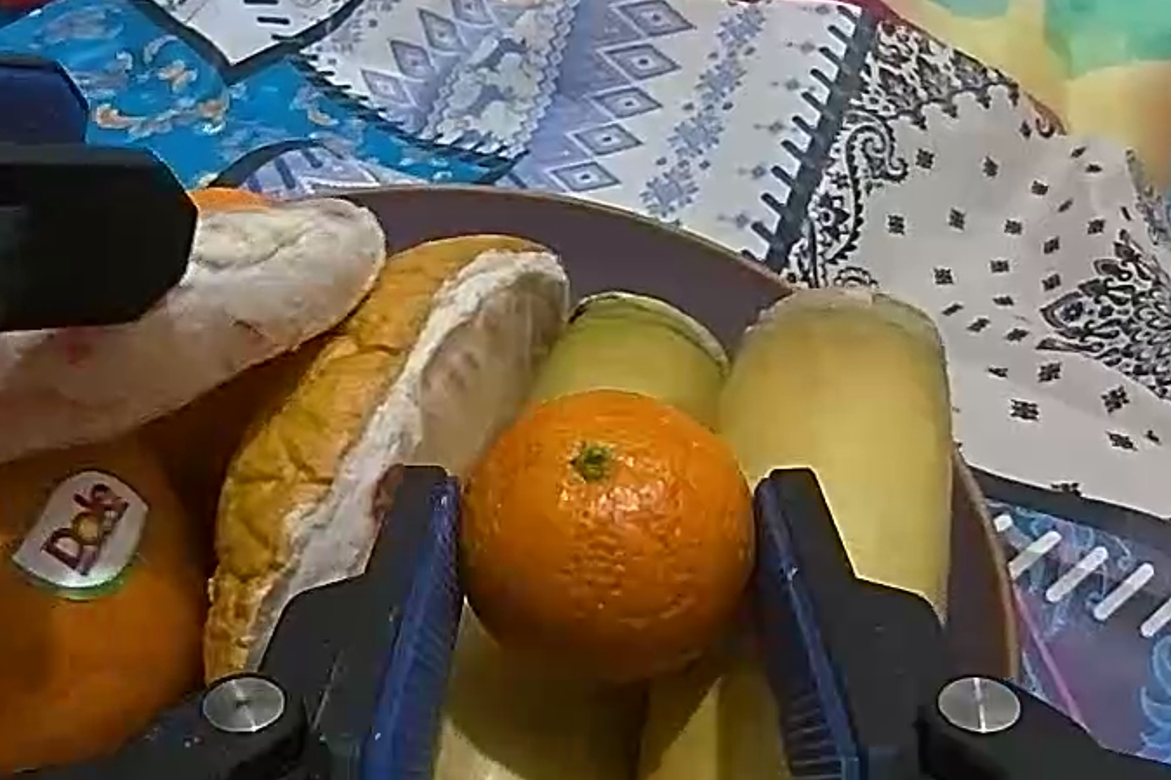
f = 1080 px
The small orange at [610, 508] has a width of three centimetres.
Relative to the camera, the small orange at [610, 508] sits at a depth of eleven centimetres.
